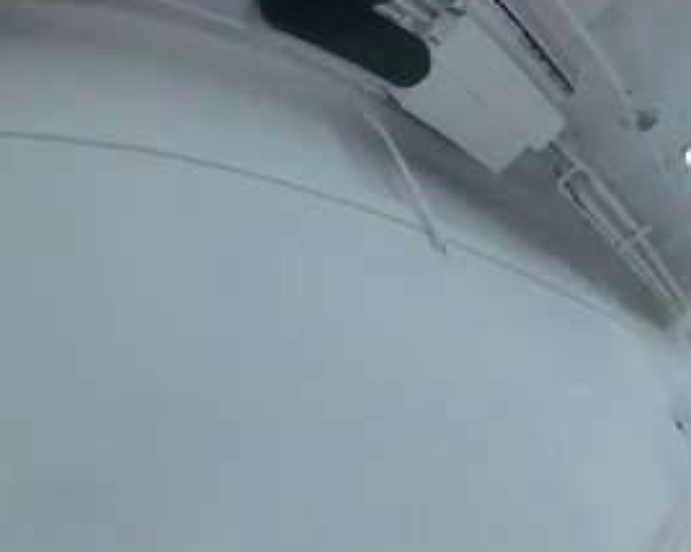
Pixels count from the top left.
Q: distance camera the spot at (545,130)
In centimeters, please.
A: 220.5 cm
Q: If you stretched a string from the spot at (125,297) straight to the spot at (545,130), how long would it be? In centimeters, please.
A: 234.9 cm
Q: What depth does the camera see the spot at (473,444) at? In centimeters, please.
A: 83.6 cm
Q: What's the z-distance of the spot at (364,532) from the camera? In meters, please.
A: 0.543 m
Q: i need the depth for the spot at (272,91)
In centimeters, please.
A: 172.8 cm
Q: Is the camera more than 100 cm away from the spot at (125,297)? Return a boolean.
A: False
